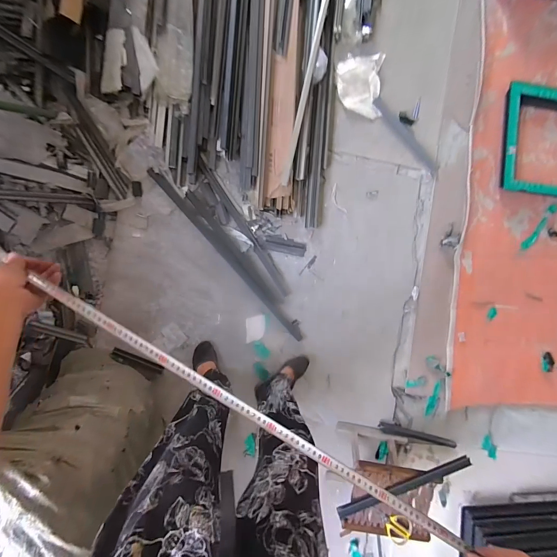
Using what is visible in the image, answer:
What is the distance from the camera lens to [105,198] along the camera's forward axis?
3.702 feet

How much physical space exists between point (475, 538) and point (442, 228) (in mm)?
1308

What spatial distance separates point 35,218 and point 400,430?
168.9cm

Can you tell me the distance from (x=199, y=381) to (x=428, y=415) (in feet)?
4.31

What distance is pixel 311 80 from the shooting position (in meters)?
1.19

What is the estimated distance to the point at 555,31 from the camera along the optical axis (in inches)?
56.38

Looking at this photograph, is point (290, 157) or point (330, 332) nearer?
point (290, 157)

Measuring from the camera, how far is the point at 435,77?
4.511 ft

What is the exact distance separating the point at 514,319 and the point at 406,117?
1.07m

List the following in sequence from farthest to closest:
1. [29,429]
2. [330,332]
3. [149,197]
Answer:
1. [330,332]
2. [149,197]
3. [29,429]

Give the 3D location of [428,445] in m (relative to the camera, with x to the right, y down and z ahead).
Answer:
(0.688, 0.761, 1.374)

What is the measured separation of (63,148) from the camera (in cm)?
106.9

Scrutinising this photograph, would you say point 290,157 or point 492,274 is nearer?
point 290,157

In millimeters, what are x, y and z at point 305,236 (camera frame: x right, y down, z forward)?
(114, -182, 1263)

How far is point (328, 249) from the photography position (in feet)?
4.22

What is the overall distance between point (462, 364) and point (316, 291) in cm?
77.6

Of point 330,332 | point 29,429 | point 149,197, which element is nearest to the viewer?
point 29,429

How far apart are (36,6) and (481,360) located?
228.1cm

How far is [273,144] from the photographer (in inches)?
45.74

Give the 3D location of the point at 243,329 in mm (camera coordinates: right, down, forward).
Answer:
(-145, 212, 1241)

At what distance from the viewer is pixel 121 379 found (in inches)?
38.61

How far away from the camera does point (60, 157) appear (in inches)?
42.14
